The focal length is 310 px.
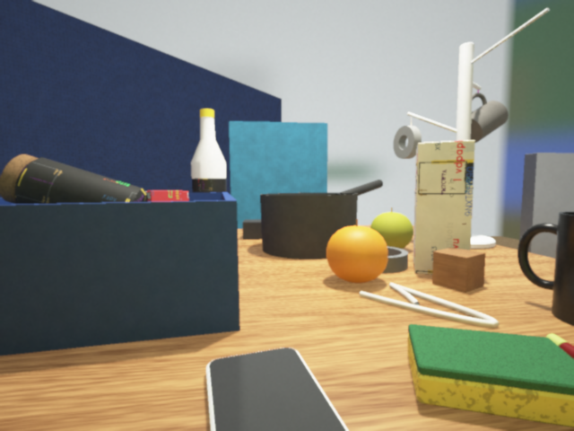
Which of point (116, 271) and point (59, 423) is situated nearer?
point (59, 423)

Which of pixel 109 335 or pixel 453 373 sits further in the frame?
pixel 109 335

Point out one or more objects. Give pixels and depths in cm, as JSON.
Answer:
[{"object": "block", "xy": [458, 269], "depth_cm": 39.0}, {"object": "jar", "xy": [61, 184], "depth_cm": 34.4}, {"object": "sponge", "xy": [492, 373], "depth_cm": 17.9}]

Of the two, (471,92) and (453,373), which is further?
(471,92)

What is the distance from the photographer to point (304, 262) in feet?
1.782

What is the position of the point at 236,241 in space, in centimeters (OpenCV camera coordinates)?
(-4.5, 2.3, 28.2)

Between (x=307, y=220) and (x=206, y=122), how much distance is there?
1.076 feet

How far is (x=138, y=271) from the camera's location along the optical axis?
0.267m

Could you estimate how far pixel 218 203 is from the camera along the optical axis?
0.275 metres

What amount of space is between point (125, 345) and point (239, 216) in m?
1.533

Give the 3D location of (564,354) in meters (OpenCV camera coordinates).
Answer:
(0.176, 0.088, 0.199)

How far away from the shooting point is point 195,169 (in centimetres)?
68.4

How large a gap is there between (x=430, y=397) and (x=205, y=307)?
185 mm

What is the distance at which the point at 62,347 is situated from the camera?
0.260 meters

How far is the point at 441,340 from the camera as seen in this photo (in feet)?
0.714

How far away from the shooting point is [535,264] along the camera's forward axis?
0.515 metres

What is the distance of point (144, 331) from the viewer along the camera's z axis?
272mm

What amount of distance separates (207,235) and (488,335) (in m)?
0.230
